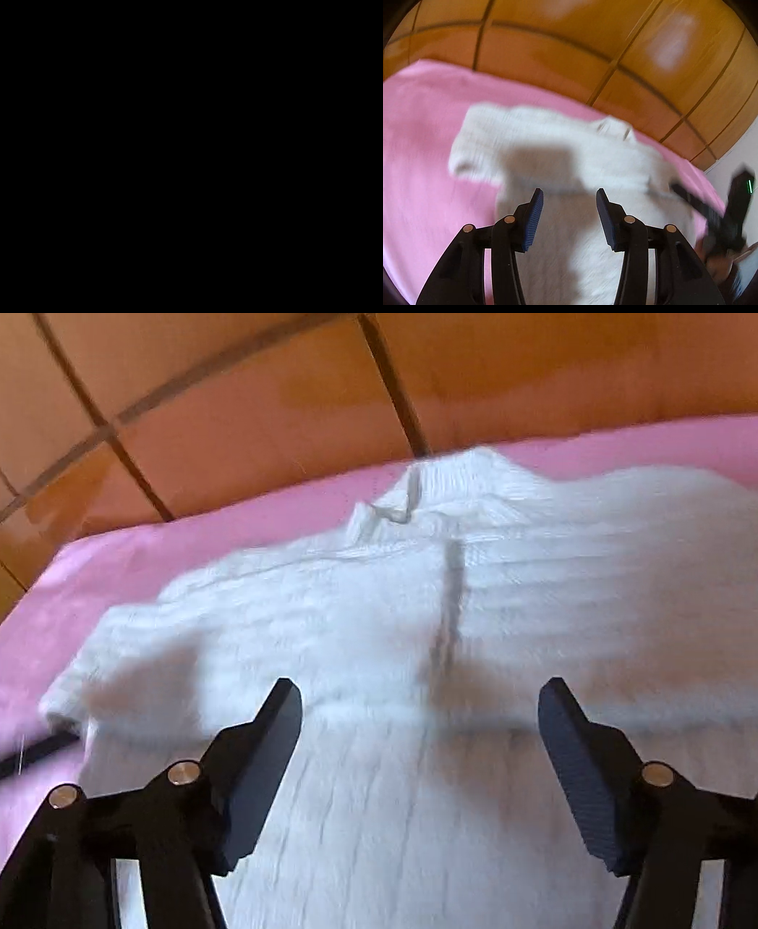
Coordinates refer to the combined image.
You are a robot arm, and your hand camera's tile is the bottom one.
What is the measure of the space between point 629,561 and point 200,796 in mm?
195

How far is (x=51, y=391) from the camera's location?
0.423 m

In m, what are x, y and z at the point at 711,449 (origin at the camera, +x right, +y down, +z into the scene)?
(0.252, -0.125, 0.251)

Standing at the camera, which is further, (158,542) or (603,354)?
(158,542)

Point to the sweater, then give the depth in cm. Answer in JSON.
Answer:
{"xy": [635, 599], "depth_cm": 16.8}

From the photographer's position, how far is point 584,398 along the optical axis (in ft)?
1.045

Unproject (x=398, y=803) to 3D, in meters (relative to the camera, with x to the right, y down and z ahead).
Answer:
(0.007, 0.073, 0.168)

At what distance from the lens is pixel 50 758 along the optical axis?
0.965 feet

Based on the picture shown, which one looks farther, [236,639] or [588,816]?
[236,639]

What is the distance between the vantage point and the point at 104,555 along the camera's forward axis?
56.5 centimetres

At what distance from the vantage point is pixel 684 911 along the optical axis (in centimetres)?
4.3

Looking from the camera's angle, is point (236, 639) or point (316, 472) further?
point (316, 472)

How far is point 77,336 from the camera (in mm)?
357

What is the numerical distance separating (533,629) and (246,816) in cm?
14.0

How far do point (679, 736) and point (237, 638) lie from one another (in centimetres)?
25.4

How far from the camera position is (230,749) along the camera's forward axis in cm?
9.0

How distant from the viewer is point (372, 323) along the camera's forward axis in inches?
12.45

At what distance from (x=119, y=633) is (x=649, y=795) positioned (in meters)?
0.410
